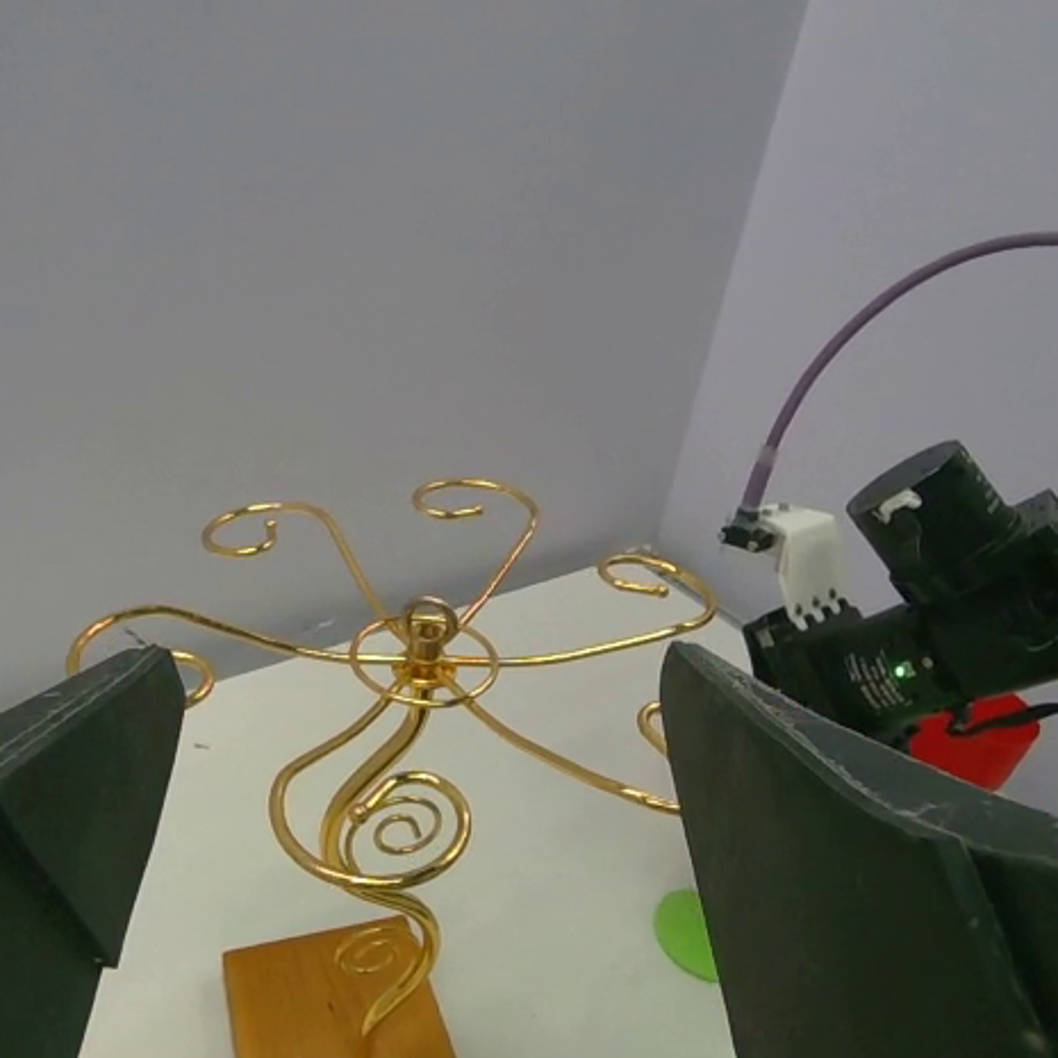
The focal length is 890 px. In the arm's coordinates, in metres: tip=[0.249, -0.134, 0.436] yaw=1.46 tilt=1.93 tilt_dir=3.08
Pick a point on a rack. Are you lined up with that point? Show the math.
Rack: at (426, 660)
Where the gripper would land if it went straight down: below the picture
Offset right in the picture: about 0.009 m
Offset up in the picture: about 0.150 m
Picture right, in the arm's axes = (cos(yaw), sin(yaw)) = (cos(1.46), sin(1.46)) = (0.111, 0.994)
Picture up, in the arm's axes = (-sin(yaw), cos(yaw)) = (-0.994, 0.111)
Move = offset right * picture right + offset up * picture up = 0.009 * (0.111, 0.994) + 0.150 * (-0.994, 0.111) = (-0.148, 0.026) m
Target = tip + move = (0.249, -0.134) + (-0.148, 0.026) = (0.101, -0.108) m
Distance to move = sqrt((-0.148)^2 + 0.026^2) = 0.150 m
Lined up (within 0.02 m)? 0.150 >= 0.02, so no
